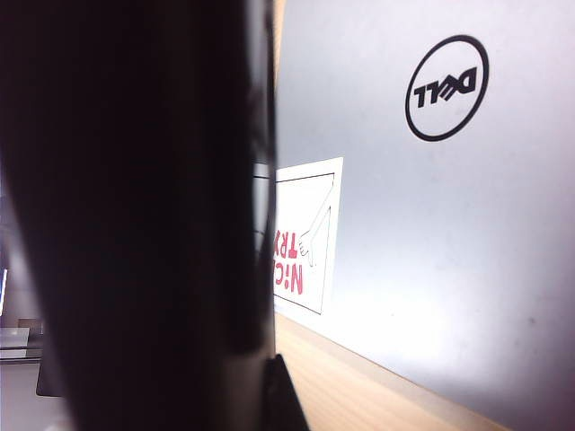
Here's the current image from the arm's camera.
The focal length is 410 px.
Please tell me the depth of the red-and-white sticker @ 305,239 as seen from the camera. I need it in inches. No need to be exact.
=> 9 in
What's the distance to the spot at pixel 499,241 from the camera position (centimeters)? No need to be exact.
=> 13 cm
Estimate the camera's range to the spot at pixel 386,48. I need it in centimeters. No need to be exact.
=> 19 cm
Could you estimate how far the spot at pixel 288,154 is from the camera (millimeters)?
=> 273 mm
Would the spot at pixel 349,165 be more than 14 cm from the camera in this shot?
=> yes
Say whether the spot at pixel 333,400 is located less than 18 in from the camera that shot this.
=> yes
